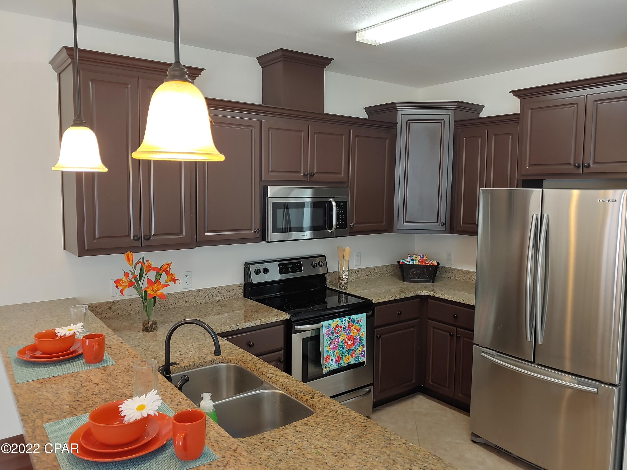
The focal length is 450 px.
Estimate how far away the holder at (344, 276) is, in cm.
382.8
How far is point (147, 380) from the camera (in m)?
1.367
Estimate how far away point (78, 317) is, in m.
2.024
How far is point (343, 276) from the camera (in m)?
3.785
